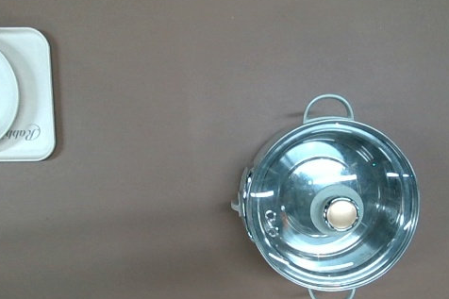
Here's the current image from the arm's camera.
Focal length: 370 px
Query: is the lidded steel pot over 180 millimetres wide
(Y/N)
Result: Y
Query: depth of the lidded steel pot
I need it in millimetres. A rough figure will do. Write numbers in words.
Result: four hundred fifty-seven millimetres
